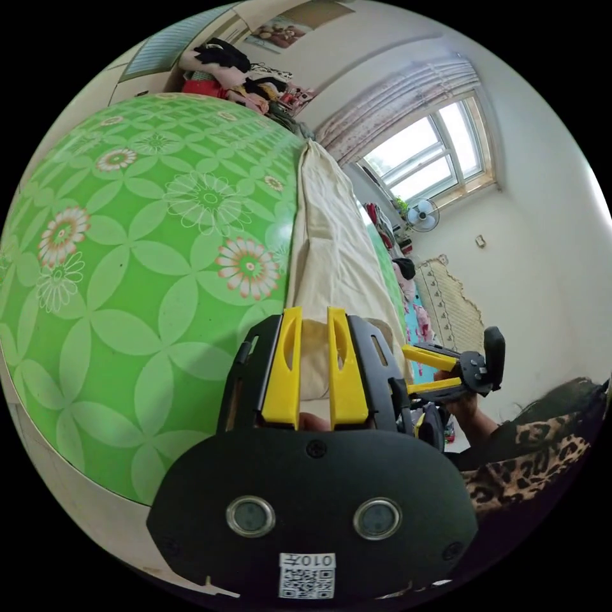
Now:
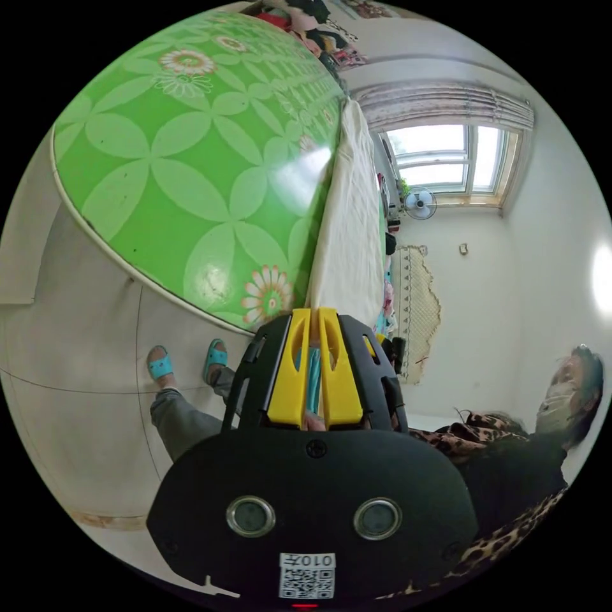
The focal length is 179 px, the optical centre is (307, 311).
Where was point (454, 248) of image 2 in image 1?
[472, 244]
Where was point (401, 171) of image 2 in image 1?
[393, 190]
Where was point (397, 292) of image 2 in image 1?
[432, 312]
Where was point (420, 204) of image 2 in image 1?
[422, 215]
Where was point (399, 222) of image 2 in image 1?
[410, 240]
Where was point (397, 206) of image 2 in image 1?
[402, 226]
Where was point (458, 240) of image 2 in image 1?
[472, 234]
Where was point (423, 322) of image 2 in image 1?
[468, 334]
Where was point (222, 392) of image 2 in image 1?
hidden
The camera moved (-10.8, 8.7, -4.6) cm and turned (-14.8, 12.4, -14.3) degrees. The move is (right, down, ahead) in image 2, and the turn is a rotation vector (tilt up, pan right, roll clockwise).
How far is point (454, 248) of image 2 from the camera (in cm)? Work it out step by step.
In image 1: (472, 244)
Lens distortion: too large to triangulate
Depth ~ 240.8 cm
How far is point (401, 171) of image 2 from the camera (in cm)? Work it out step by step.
In image 1: (393, 190)
Lens distortion: too large to triangulate
Depth ~ 216.8 cm
